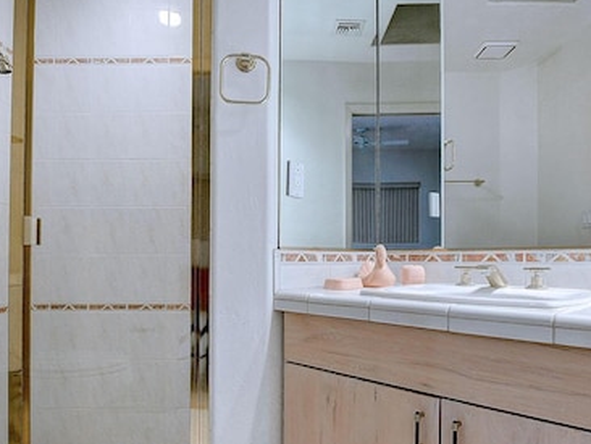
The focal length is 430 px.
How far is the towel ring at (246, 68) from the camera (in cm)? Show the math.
Edges: (217, 78), (272, 78)
Actual span ~ 16.5 cm
Span in the image = 272 - 217 = 55 px
Depth = focal length * actual span / span in the image = 430 * 16.5 / 55 = 129.0 cm
